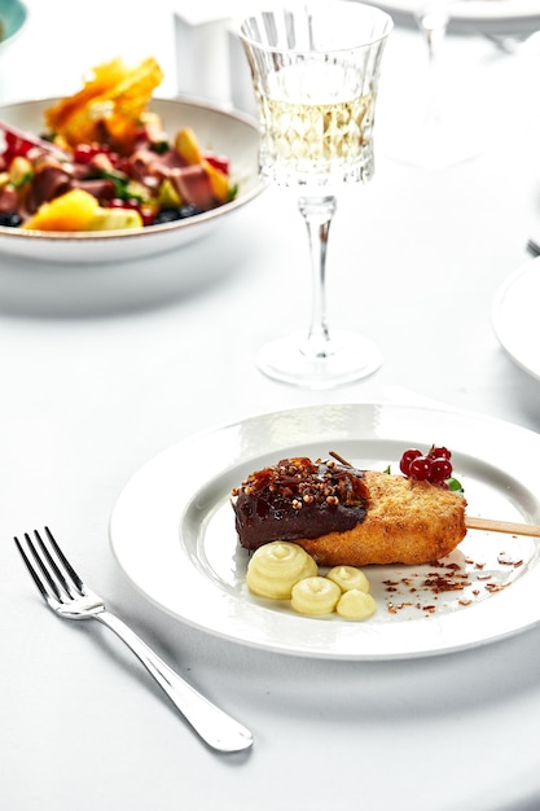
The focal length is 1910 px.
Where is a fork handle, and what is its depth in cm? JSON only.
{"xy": [183, 693], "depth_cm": 89.2}
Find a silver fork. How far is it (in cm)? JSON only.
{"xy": [95, 608], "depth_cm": 95.4}
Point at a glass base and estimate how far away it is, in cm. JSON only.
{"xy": [324, 368], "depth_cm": 119.5}
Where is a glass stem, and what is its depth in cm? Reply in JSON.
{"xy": [317, 253], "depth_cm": 120.2}
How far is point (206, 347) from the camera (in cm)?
123.1
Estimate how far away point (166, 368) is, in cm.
120.5
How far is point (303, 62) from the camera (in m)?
1.123
